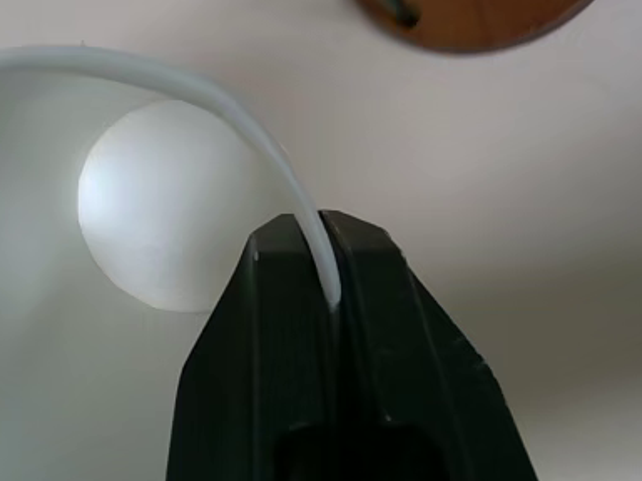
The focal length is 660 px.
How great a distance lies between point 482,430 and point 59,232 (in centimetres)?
9.3

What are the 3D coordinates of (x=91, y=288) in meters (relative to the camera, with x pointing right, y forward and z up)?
(-0.047, 0.131, -0.010)

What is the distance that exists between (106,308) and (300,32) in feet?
0.519

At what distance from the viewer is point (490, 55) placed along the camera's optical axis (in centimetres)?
23.1

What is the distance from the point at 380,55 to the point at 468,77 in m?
0.033

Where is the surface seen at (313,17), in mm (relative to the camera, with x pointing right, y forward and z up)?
(-3, 251, 87)

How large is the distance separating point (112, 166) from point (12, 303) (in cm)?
3.3

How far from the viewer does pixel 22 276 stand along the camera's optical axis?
0.116m

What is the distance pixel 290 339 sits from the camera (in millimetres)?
66

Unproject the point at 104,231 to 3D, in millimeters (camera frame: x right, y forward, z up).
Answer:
(-45, 133, 2)

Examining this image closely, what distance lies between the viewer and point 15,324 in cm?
11.1

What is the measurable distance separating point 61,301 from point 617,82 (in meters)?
0.185

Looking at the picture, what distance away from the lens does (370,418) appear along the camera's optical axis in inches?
2.46

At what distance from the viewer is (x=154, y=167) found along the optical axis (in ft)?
0.420

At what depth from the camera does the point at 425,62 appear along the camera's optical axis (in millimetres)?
238

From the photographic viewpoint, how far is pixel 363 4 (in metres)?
0.236

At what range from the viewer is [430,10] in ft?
0.740
